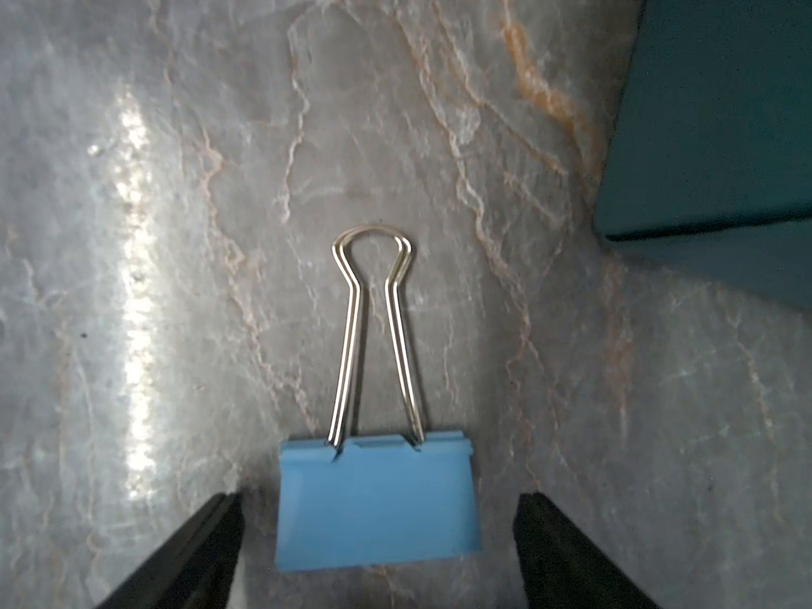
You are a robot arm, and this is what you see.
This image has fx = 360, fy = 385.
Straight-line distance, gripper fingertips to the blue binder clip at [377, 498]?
4 mm

